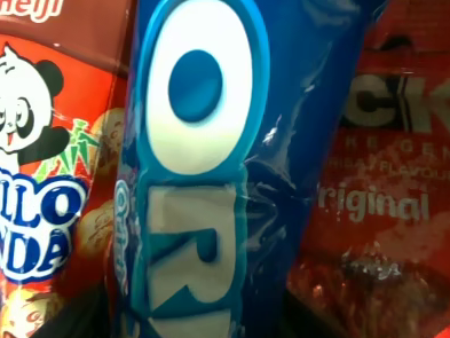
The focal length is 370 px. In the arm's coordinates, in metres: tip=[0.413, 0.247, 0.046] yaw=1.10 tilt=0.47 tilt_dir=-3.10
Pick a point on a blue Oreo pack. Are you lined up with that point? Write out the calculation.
Blue Oreo pack: at (251, 34)
Where the gripper would land: (176, 309)
Gap right in the image ≈ 0.020 m
Gap up in the image ≈ 0.057 m
Image right, in the arm's axes = (cos(yaw), sin(yaw)) = (cos(1.10), sin(1.10)) = (0.454, 0.891)
Image up, in the arm's axes = (-sin(yaw), cos(yaw)) = (-0.891, 0.454)
Move = gap right × image right + gap up × image up = 0.020 × (0.454, 0.891) + 0.057 × (-0.891, 0.454) = (-0.042, 0.044) m
New position = tip + move = (0.413, 0.247) + (-0.042, 0.044) = (0.371, 0.291) m
Length of the move = √((-0.042)² + 0.044²) = 0.061 m
Lined up (within 0.02 m)? 0.061 ≥ 0.02, so no
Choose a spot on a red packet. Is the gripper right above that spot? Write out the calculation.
Red packet: at (37, 61)
Where the gripper would land: (176, 309)
Gap right in the image ≈ -0.033 m
Gap up in the image ≈ 0.063 m
Image right, in the arm's axes = (cos(yaw), sin(yaw)) = (cos(1.10), sin(1.10)) = (0.454, 0.891)
Image up, in the arm's axes = (-sin(yaw), cos(yaw)) = (-0.891, 0.454)
Move = gap right × image right + gap up × image up = -0.033 × (0.454, 0.891) + 0.063 × (-0.891, 0.454) = (-0.071, -0.001) m
New position = tip + move = (0.413, 0.247) + (-0.071, -0.001) = (0.342, 0.246) m
Length of the move = √((-0.071)² + (-0.001)²) = 0.071 m
Lined up (within 0.02 m)? 0.071 ≥ 0.02, so no
